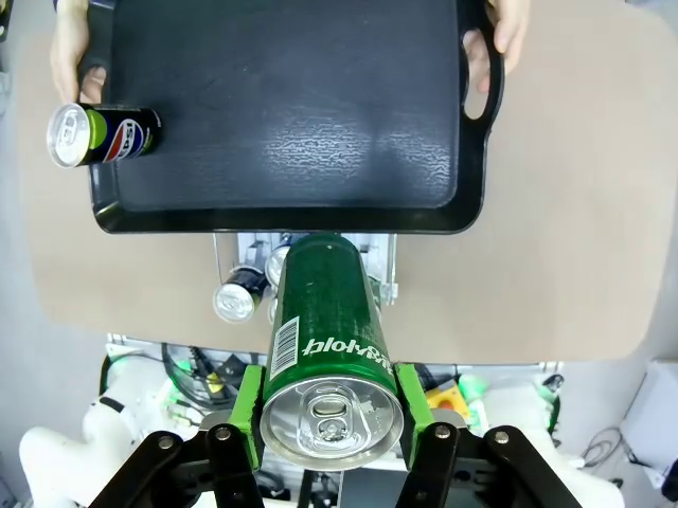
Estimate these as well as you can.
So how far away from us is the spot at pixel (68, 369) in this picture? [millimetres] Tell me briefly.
The spot at pixel (68, 369) sits 1834 mm from the camera.

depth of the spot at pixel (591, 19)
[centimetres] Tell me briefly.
The distance from the camera to the spot at pixel (591, 19) is 38.8 cm.

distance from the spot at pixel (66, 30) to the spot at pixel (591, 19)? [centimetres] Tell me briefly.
The spot at pixel (66, 30) and the spot at pixel (591, 19) are 65.5 cm apart.

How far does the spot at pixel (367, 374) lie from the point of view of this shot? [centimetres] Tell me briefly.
The spot at pixel (367, 374) appears at a camera distance of 11.1 cm.

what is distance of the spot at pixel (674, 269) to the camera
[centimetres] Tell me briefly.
The spot at pixel (674, 269) has a depth from the camera of 134.7 cm.

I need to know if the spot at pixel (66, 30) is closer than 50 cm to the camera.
Yes

